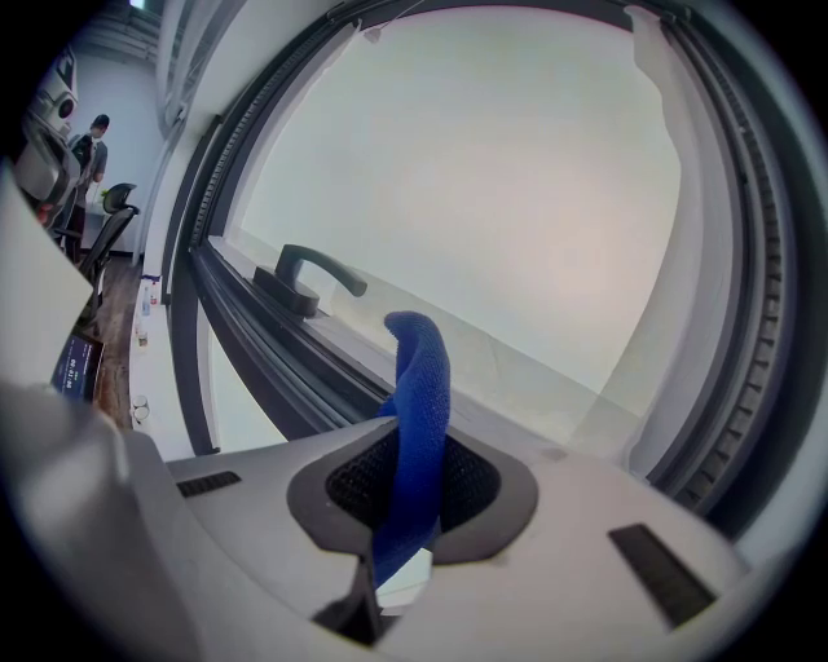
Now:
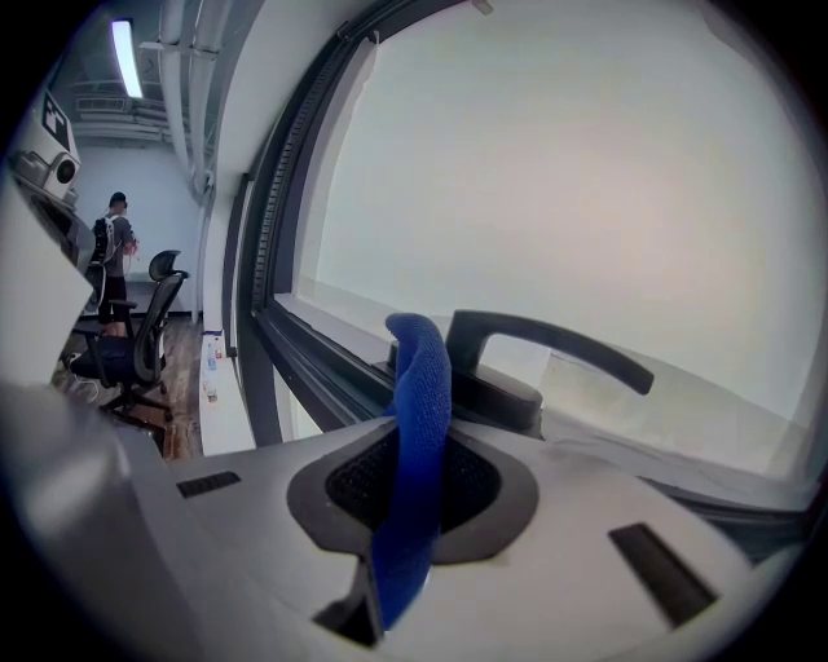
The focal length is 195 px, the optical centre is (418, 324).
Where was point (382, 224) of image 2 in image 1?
[284, 191]
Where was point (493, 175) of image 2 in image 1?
[341, 165]
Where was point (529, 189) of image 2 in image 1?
[352, 175]
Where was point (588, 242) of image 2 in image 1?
[367, 208]
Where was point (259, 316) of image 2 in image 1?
[194, 253]
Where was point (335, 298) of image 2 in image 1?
[249, 242]
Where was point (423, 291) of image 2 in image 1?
[290, 238]
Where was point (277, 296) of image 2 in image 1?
[211, 238]
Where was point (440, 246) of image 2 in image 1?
[304, 209]
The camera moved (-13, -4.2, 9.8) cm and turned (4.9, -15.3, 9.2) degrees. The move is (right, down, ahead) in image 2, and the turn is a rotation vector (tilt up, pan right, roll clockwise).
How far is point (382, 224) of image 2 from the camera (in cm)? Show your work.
Match in image 1: (284, 191)
Lens distortion: too large to triangulate
Estimated depth ≈ 21.2 cm
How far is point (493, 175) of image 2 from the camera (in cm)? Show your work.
Match in image 1: (341, 165)
Lens distortion: too large to triangulate
Estimated depth ≈ 13.3 cm
